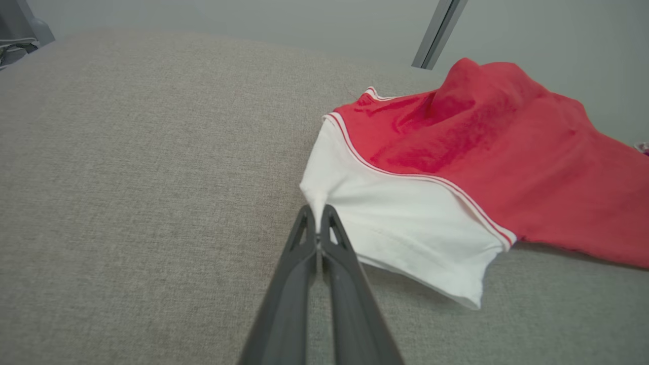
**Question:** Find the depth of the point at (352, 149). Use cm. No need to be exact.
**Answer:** 18cm, roughly.

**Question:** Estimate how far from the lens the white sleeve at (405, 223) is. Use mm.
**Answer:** The camera is 138mm from the white sleeve at (405, 223).

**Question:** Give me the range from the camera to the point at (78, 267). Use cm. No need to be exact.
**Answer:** About 13cm from the camera.

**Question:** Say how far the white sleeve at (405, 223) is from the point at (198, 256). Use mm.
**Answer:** They're about 122mm apart.

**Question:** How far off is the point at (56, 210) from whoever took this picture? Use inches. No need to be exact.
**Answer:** I'd estimate 6in.

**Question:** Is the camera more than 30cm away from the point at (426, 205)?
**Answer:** Nope.

